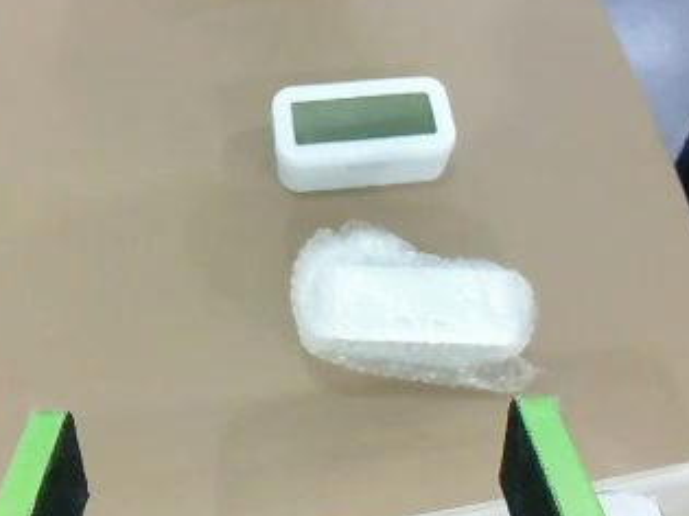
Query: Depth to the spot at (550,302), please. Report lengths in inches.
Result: about 23.0 in
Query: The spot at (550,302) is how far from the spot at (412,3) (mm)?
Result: about 310 mm
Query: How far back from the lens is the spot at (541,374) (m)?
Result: about 0.560 m
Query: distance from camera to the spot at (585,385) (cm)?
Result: about 55.7 cm
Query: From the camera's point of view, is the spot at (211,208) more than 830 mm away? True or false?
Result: false
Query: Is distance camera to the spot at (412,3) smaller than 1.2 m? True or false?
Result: true
